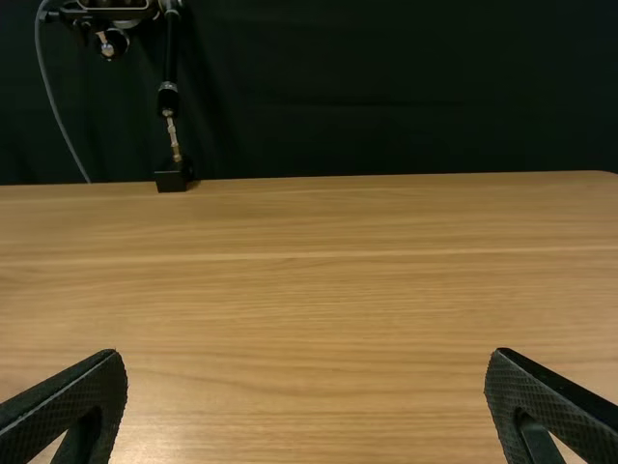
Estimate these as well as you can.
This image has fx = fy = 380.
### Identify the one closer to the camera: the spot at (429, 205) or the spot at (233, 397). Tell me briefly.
It looks like the spot at (233, 397) is nearer.

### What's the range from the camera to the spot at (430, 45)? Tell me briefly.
Estimated at 61.2 centimeters.

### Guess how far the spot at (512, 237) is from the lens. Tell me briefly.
About 43.7 centimeters from the camera.

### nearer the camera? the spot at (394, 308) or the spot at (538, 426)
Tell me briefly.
The spot at (538, 426) is closest.

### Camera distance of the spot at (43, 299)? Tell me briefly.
I'd say 37.0 centimeters.

